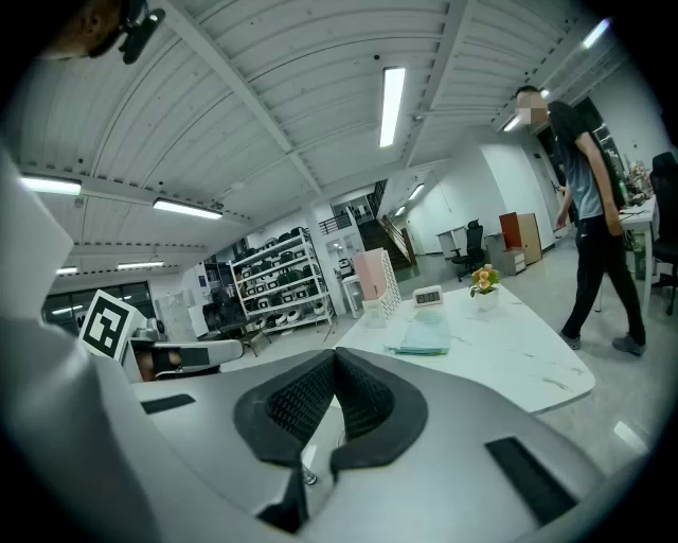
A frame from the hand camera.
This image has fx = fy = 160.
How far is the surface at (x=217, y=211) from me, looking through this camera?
The surface at (x=217, y=211) sits about 221.1 cm away.
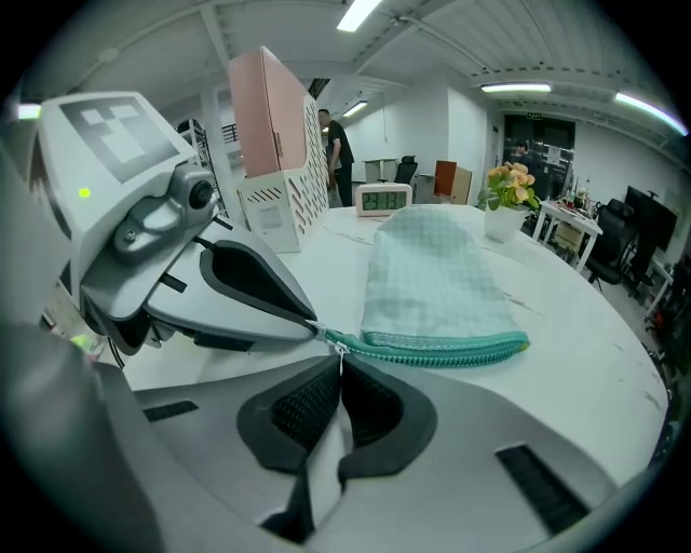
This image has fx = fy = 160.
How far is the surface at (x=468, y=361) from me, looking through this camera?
The surface at (x=468, y=361) sits about 8.8 cm away.
